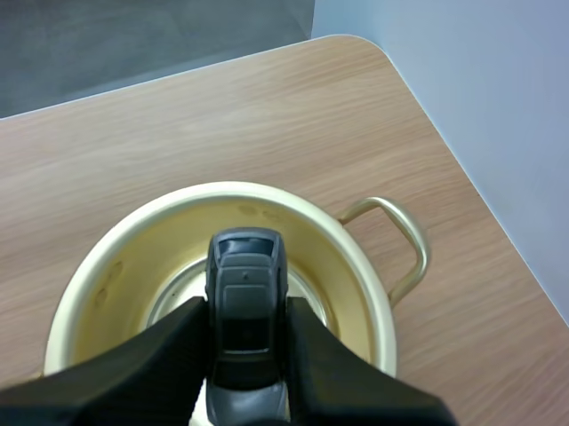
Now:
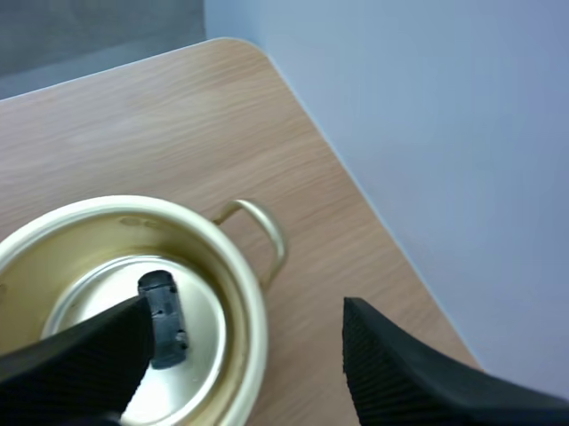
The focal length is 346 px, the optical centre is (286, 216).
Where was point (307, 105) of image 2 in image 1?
[429, 106]
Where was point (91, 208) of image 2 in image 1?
[211, 191]
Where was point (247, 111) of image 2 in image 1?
[362, 109]
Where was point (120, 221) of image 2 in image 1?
[237, 208]
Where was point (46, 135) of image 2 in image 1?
[163, 121]
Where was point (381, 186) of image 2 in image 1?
[523, 201]
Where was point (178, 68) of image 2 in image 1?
[292, 63]
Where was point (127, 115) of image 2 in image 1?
[239, 107]
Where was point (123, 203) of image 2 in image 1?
[244, 189]
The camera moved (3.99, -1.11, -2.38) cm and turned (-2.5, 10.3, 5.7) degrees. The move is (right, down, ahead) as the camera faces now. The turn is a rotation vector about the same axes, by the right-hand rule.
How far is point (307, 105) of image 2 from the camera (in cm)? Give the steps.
Same point in image 1: (429, 106)
Lens distortion: small
Without the rotation = (429, 106) rotated by (2.5, -10.3, -5.7) degrees = (351, 85)
Shift in x = 351 − 307 = 44 px
Pixels from centre = 351 − 286 = 65 px
Depth = (focal length × move right − pixels from centre × move ahead) ÷ shift = (346 × 3.99 − 65 × (-2.38)) ÷ 44 = (1380.54 − (-154.7)) ÷ 44 = 1535.24 ÷ 44 = 34.9 cm
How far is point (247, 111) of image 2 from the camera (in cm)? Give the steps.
Same point in image 1: (362, 109)
Lens distortion: small
Without the rotation = (362, 109) rotated by (2.5, -10.3, -5.7) degrees = (288, 91)
Shift in x = 288 − 247 = 41 px
Pixels from centre = 288 − 286 = 2 px
Depth = (focal length × move right − pixels from centre × move ahead) ÷ shift = (346 × 3.99 − 2 × (-2.38)) ÷ 41 = (1380.54 − (-4.76)) ÷ 41 = 1385.3 ÷ 41 = 33.8 cm
